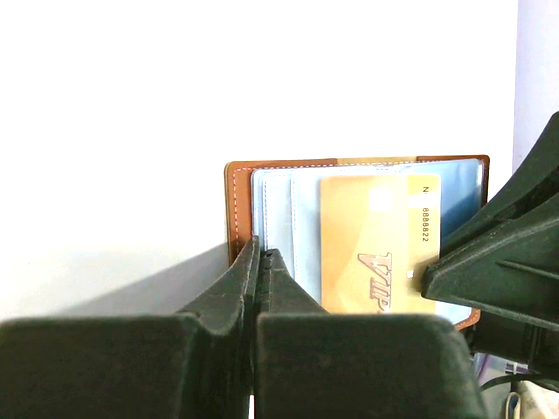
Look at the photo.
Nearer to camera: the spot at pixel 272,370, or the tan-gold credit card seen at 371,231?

The spot at pixel 272,370

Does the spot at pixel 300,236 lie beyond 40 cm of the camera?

No

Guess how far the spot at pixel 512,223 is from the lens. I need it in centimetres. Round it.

15 cm

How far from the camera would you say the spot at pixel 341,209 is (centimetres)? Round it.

16 cm

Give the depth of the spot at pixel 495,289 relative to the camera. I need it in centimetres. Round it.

15 cm

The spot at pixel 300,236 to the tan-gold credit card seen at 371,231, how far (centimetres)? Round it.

3 cm

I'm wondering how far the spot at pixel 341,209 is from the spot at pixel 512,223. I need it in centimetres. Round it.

8 cm

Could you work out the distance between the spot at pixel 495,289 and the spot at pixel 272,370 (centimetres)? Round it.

16 cm

